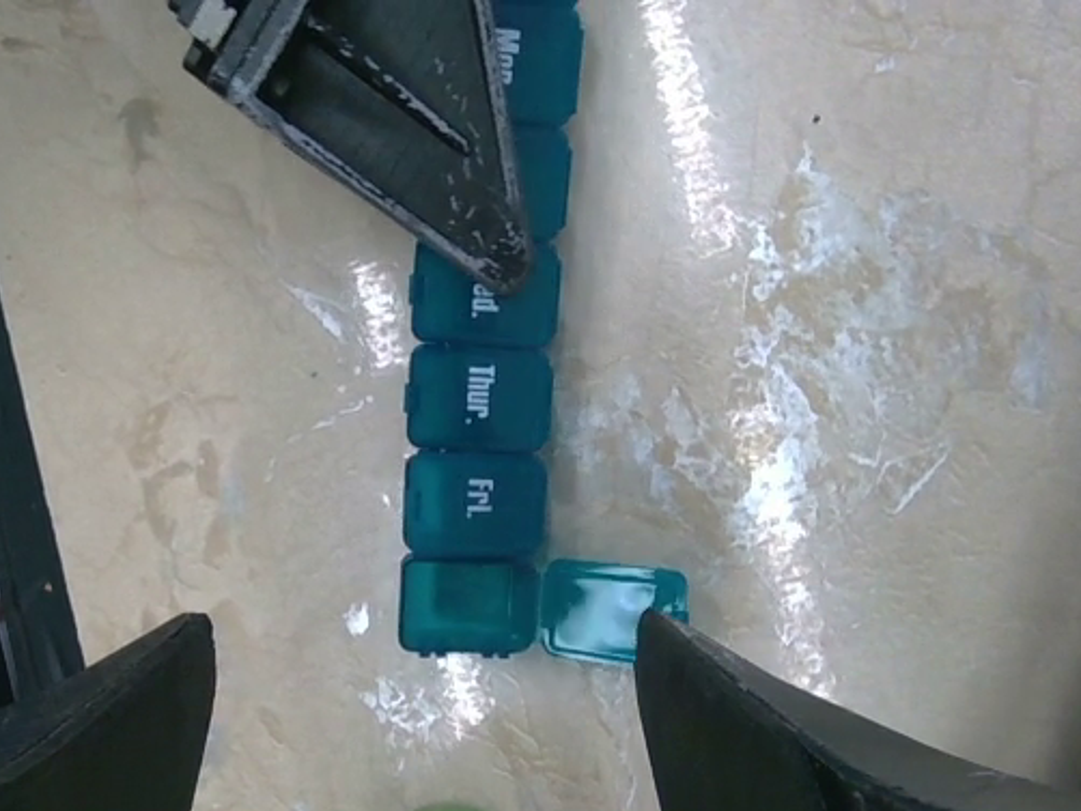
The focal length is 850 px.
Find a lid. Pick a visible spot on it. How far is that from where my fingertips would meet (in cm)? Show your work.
Where the fingertips would meet: pixel (422, 631), depth ≈ 14.9 cm
Lid: pixel (597, 603), depth ≈ 22.8 cm
Ahead = object depth - fingertip depth = 22.8 - 14.9 = 7.9 cm
Right of the fingertips ≈ 4.6 cm
Down from the fingertips ≈ 0.2 cm
Total distance = sqrt(ahead^2 + right^2 + down^2) = sqrt(7.9^2 + 4.6^2 + 0.2^2) = 9.1 cm
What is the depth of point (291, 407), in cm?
27.8
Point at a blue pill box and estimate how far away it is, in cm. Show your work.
Position in the image: (459, 310)
Opposite edges: (410, 296), (558, 296)
Span in pixels = 558 - 410 = 148 px
Actual span ≈ 4.1 cm
Depth = focal length * actual span / span in pixels = 850 * 4.1 / 148 = 23.5 cm
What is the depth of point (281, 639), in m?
0.285
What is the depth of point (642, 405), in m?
0.249
